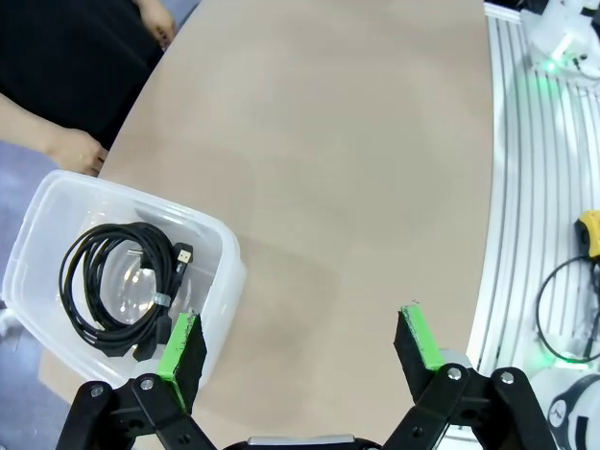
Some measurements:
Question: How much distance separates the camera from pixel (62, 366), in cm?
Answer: 42.6 cm

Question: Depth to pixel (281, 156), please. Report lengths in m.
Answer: 0.474 m

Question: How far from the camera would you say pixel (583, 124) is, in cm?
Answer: 56.7 cm

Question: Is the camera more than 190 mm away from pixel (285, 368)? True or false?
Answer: True

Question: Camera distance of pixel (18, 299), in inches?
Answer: 14.3 in

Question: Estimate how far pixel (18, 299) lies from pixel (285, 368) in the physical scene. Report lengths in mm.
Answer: 381 mm

